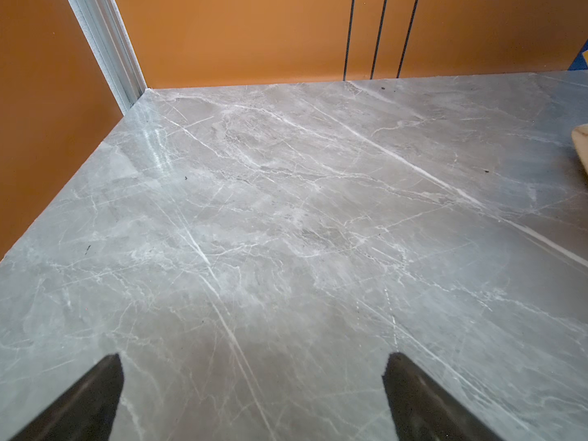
| farthest of the surface at (359, 58) and the surface at (120, 412) | The surface at (359, 58) |
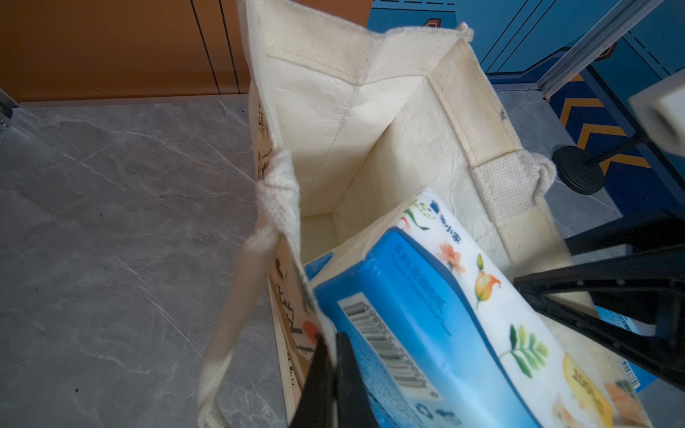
| farthest of the surface at (130, 411) and the surface at (141, 38) | The surface at (141, 38) |
